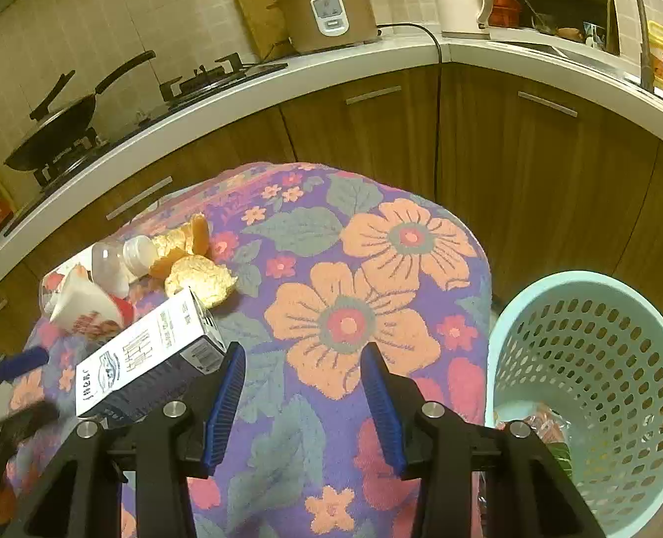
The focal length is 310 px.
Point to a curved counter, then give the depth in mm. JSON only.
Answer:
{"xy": [355, 75], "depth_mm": 510}

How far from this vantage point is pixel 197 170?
0.487 m

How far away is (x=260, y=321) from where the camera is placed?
0.224m

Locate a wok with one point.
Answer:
(58,130)

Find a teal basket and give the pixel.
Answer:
(603, 378)

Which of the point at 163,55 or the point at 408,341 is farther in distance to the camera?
the point at 163,55

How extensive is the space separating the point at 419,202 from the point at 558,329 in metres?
0.226

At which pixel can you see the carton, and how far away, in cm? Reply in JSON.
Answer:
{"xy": [148, 358], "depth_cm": 17.4}

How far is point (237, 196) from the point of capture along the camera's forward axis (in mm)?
372

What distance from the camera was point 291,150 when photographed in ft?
1.830

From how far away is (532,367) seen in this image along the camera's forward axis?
1.080 ft

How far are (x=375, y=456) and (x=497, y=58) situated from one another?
0.711m

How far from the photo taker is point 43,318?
320mm

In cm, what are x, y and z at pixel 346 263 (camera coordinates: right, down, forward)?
(1.2, -0.5, 24.5)

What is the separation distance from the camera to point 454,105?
659 millimetres

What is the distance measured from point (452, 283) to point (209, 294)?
19.0cm

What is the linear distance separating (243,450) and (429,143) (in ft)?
2.490

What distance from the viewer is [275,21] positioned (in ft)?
2.494

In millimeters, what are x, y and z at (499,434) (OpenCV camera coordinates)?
(51, 48, 71)

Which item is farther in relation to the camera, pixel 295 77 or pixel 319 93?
pixel 319 93

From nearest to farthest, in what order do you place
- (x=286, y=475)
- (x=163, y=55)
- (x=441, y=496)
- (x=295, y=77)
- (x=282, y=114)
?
(x=441, y=496)
(x=286, y=475)
(x=295, y=77)
(x=282, y=114)
(x=163, y=55)
